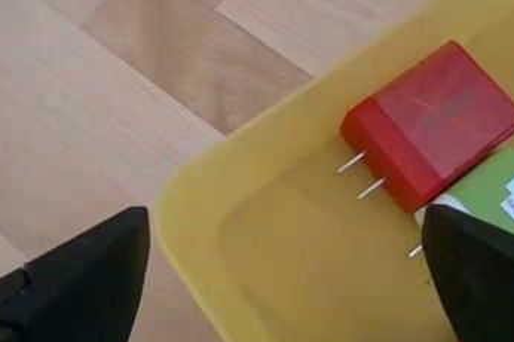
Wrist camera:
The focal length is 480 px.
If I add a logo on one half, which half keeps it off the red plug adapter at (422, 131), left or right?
left
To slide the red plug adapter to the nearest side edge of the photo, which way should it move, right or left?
right
